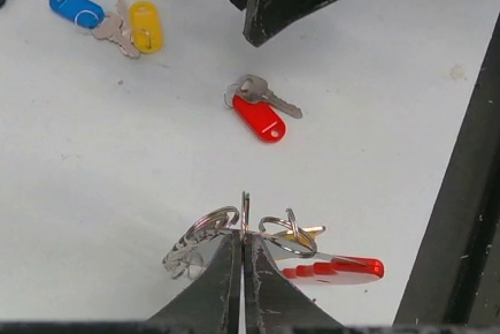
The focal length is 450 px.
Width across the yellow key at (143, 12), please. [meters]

around 0.022 meters

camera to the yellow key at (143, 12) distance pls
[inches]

around 13.8 inches

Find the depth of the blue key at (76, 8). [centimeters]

around 35.1 centimeters

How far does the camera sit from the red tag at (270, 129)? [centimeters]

around 32.3 centimeters

